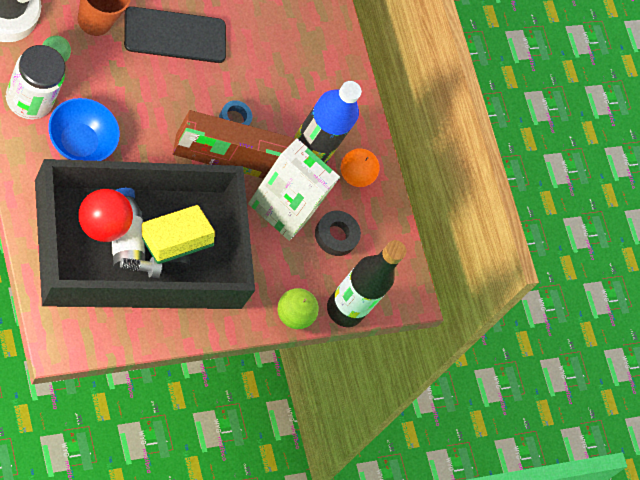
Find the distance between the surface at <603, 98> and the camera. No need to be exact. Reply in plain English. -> From the viewpoint of this photo, the surface at <603, 98> is 4.6 meters away.
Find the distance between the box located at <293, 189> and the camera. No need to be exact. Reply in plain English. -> From the viewpoint of this photo, the box located at <293, 189> is 3.0 meters away.
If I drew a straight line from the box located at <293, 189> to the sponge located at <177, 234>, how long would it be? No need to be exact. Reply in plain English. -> The real-world distance between the box located at <293, 189> and the sponge located at <177, 234> is approximately 0.2 meters.
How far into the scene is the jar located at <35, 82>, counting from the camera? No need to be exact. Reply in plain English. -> The depth of the jar located at <35, 82> is 3.0 meters.
